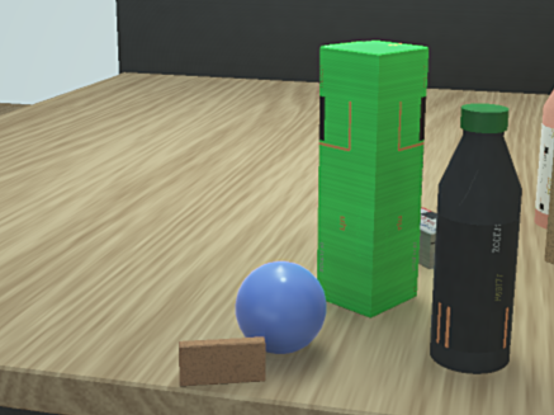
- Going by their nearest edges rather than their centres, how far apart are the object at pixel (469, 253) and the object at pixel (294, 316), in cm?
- 7.1cm
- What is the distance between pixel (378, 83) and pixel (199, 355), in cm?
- 21.7cm
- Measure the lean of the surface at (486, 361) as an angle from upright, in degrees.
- 0 degrees
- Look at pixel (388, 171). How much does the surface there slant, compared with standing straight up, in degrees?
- 0 degrees
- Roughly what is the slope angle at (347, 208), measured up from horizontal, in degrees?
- 90 degrees
